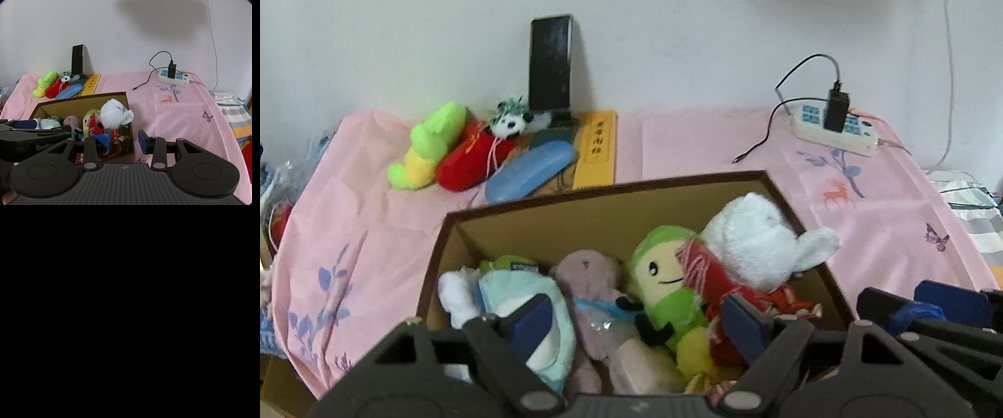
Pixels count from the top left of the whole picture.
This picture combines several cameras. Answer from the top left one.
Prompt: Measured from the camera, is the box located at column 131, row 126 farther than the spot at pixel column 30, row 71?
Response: No.

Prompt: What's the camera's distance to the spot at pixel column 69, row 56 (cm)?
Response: 57.1 centimetres.

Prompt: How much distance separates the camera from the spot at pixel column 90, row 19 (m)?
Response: 0.446 metres.

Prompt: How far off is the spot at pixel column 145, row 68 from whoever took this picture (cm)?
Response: 63.2 centimetres.

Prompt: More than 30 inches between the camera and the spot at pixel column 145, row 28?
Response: No.

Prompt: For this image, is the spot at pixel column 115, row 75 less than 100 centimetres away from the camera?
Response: Yes.

